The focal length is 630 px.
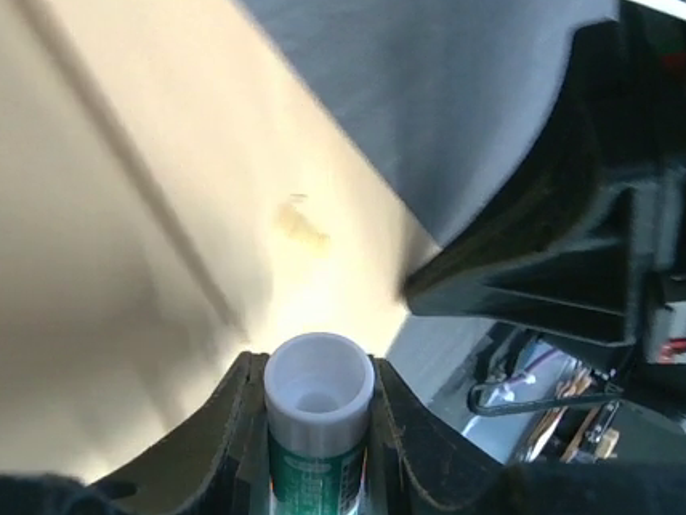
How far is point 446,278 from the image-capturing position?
0.219 meters

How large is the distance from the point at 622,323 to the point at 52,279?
0.566 ft

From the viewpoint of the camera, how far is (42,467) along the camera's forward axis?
4.94 inches

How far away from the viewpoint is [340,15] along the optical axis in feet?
0.467

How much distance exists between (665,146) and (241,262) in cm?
9.9

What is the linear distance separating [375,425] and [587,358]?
1.250 ft

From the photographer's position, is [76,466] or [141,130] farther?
[76,466]

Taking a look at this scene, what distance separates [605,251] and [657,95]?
0.057 meters

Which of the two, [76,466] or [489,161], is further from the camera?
[489,161]

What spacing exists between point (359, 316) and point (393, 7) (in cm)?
10.5

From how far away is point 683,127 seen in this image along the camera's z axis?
0.140 m

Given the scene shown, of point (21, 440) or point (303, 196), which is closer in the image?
point (21, 440)

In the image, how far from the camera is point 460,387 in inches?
15.94

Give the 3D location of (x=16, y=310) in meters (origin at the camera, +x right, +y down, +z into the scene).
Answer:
(-0.055, 0.009, 0.105)

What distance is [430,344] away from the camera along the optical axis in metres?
0.308

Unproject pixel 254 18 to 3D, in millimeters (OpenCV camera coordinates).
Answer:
(-17, -45, 121)

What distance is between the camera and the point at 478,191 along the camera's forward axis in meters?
0.267

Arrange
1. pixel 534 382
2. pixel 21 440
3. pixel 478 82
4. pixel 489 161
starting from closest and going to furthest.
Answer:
pixel 21 440 < pixel 478 82 < pixel 489 161 < pixel 534 382

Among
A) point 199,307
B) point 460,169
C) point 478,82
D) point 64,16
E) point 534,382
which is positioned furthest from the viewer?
point 534,382

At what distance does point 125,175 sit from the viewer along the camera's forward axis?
4.38 inches

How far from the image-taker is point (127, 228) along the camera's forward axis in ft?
0.383

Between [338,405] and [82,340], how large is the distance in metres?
0.051

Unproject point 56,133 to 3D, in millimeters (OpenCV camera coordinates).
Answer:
(-44, -19, 97)
